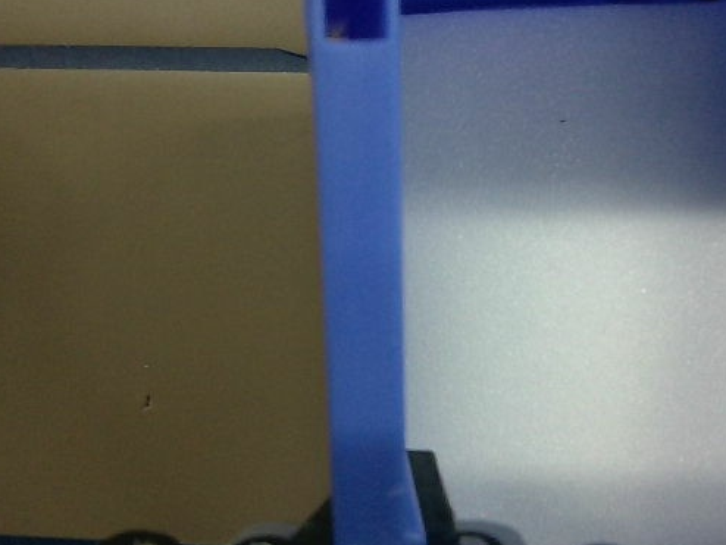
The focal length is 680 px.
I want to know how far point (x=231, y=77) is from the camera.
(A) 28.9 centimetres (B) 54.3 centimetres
(A) 28.9 centimetres
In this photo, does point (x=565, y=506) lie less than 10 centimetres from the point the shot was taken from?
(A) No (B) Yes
(A) No
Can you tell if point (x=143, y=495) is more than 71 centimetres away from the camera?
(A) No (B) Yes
(A) No
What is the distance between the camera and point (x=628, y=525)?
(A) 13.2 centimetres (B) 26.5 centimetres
(B) 26.5 centimetres
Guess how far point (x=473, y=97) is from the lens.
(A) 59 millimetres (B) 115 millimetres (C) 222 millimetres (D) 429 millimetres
(C) 222 millimetres
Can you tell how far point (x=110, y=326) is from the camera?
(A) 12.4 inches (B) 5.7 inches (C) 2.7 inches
(A) 12.4 inches
